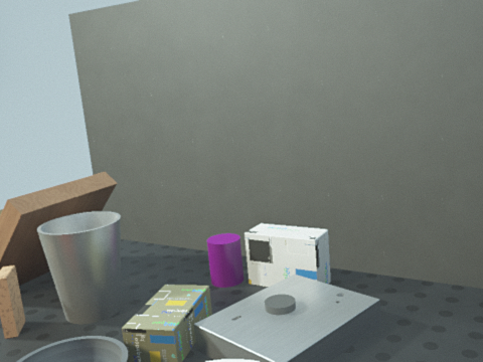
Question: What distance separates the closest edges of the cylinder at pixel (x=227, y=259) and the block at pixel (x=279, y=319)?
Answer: ~75 millimetres

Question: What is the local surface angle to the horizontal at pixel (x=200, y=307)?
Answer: ~89 degrees

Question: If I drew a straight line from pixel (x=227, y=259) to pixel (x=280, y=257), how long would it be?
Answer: ~62 millimetres

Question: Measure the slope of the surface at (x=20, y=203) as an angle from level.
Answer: ~41 degrees

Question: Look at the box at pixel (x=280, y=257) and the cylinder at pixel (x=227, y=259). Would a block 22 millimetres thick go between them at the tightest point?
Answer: no

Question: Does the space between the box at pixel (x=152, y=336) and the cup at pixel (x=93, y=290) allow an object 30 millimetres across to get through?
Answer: yes

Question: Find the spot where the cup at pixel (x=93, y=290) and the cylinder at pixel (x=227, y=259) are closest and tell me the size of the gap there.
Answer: ~95 millimetres

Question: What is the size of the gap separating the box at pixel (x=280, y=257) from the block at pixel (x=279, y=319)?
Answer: ~10 millimetres

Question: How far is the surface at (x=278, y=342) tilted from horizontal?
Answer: ~0 degrees

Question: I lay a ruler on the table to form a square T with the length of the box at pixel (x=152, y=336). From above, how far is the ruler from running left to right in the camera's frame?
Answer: ~17 degrees

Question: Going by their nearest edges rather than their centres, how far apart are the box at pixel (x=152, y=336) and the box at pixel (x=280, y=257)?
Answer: ~83 millimetres

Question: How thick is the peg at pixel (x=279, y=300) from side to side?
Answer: ~28 millimetres

